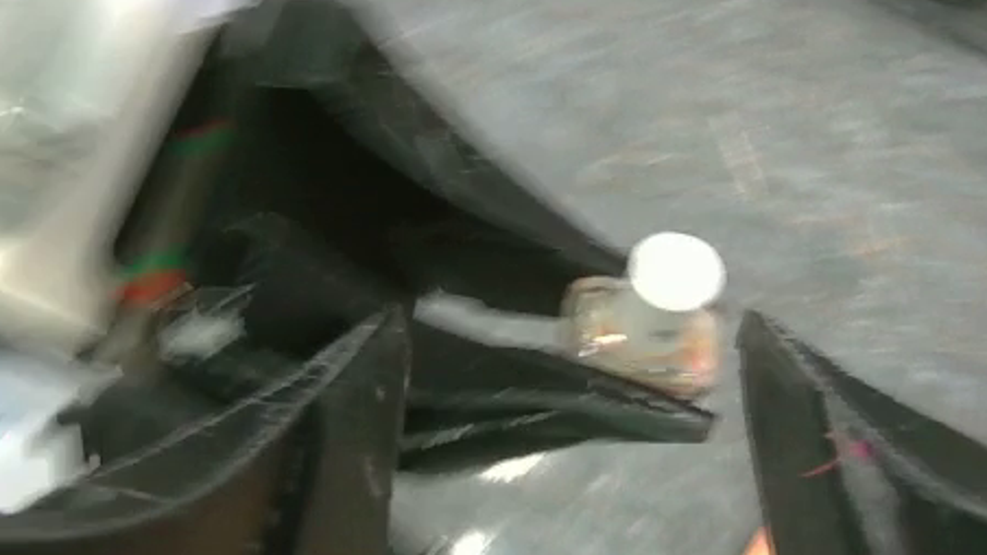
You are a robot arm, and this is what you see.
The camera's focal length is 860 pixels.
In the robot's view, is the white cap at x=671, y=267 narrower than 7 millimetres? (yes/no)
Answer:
No.
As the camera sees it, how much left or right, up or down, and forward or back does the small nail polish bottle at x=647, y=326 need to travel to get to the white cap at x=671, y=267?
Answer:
3 millimetres to the right, 13 millimetres up and 18 millimetres back.
